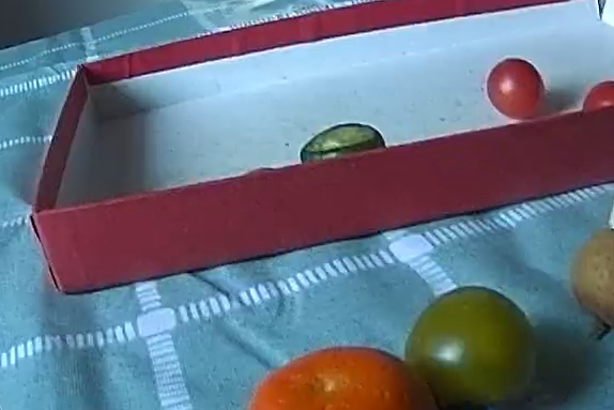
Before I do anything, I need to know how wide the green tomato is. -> 3.2 centimetres
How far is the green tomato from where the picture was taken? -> 18.2 centimetres
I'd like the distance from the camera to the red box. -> 27.6 centimetres
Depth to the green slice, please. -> 28.5 centimetres
